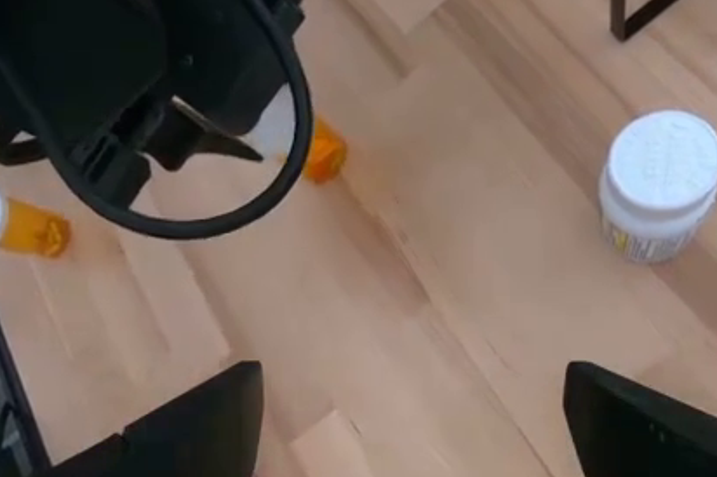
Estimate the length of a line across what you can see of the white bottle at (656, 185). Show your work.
Physical size ≈ 4.8 cm
Opposite edges: (604, 168), (714, 205)
Size in pixels = √((714 − 604)² + (205 − 168)²) = 116 px
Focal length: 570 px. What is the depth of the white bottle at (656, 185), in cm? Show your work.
Distance = focal length × physical size ÷ size in pixels = 570 × 4.8 ÷ 116 = 23.6 cm
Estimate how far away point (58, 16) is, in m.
0.16
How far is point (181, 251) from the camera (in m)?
0.44
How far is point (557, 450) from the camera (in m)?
0.32
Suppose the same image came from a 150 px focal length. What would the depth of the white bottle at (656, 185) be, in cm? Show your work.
Distance = focal length × physical size ÷ size in pixels = 150 × 4.8 ÷ 116 = 6.2 cm
